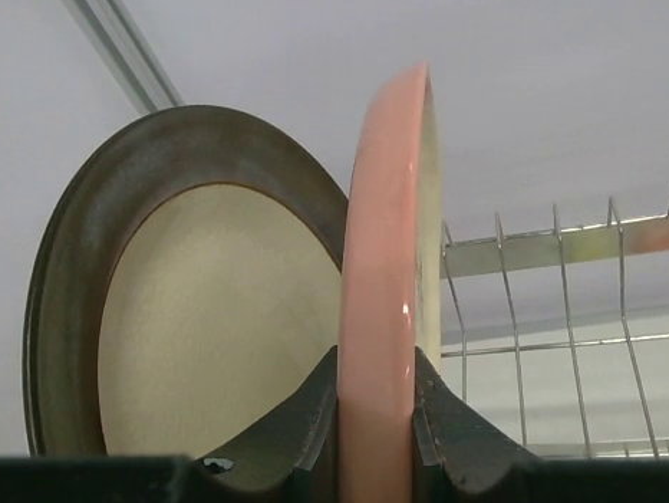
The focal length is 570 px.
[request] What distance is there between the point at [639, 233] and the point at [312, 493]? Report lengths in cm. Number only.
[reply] 29.0
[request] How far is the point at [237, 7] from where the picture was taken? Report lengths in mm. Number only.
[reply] 475
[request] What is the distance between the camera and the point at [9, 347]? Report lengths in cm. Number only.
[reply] 36.6
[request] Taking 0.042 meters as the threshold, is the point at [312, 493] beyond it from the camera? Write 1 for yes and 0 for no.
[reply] 1
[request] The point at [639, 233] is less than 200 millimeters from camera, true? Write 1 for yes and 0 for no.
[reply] 0
